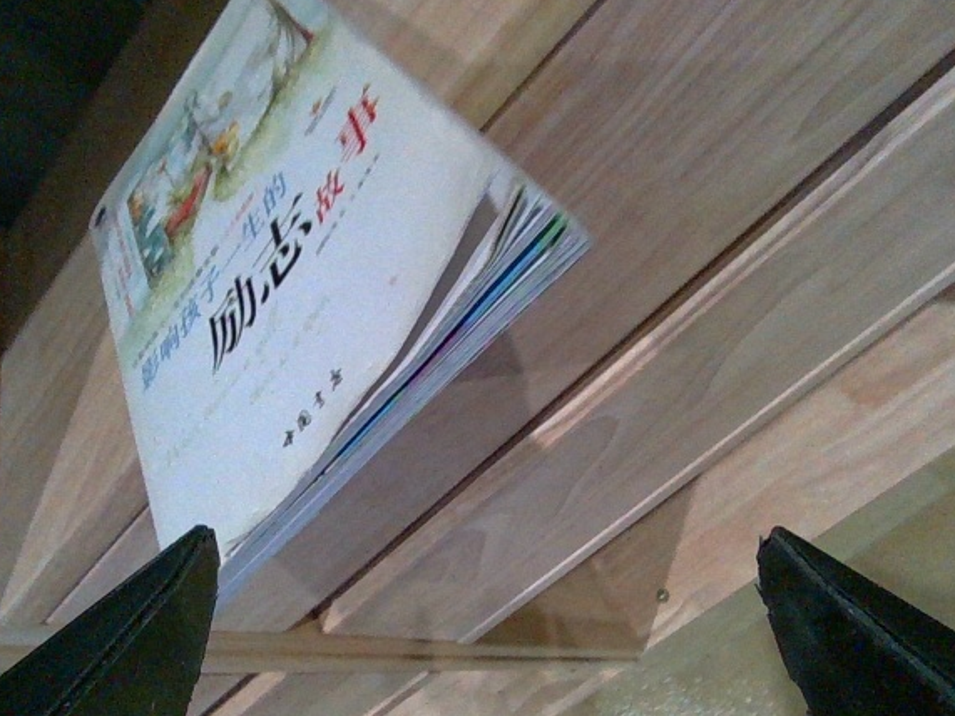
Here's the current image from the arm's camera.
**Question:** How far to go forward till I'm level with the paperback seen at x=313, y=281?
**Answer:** ~8.7 centimetres

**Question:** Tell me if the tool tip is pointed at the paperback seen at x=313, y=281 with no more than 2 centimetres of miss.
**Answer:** no

